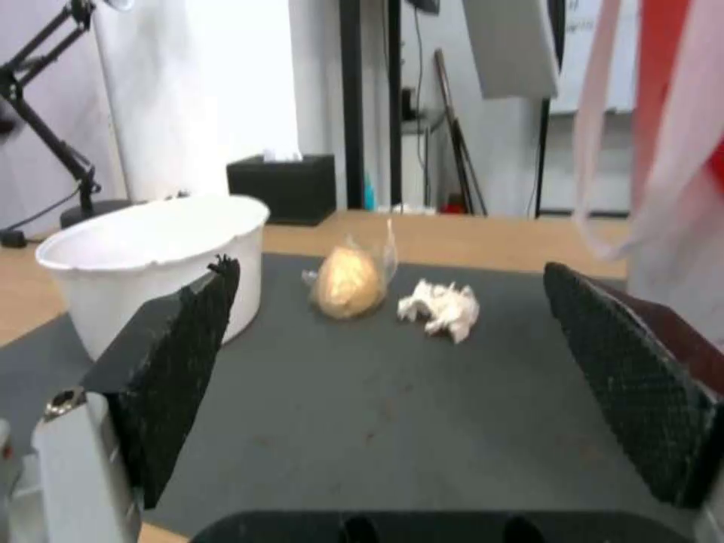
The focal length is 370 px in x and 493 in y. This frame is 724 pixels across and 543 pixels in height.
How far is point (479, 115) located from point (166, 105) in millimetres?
2329

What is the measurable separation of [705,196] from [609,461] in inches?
6.04

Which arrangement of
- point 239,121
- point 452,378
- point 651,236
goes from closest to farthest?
1. point 651,236
2. point 452,378
3. point 239,121

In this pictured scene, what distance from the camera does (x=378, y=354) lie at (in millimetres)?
386

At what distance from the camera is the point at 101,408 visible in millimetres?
69

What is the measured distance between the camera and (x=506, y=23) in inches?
62.20

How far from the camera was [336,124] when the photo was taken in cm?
105.9

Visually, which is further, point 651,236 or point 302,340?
point 302,340

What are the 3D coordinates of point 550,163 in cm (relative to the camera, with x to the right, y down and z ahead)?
(137.0, -57.6, 267.9)

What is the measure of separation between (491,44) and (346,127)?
44.45 inches

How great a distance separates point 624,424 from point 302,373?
31.0cm

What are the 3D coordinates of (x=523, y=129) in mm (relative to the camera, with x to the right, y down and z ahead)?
(1178, -762, 2683)

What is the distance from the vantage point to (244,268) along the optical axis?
0.402m

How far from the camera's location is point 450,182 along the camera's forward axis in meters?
2.964

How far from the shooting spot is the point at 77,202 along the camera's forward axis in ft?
3.465

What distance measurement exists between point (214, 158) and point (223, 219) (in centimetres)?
48.3

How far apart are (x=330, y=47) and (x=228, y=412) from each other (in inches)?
33.54

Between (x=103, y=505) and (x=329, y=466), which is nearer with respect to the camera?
(x=103, y=505)

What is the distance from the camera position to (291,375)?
1.202 feet

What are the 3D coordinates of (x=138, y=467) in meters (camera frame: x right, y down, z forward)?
(-0.046, 0.031, 0.075)

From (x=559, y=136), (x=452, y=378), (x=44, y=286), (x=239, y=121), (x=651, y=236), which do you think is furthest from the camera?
(x=559, y=136)

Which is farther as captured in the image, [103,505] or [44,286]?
[44,286]

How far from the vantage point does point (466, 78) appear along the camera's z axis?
270.0 centimetres
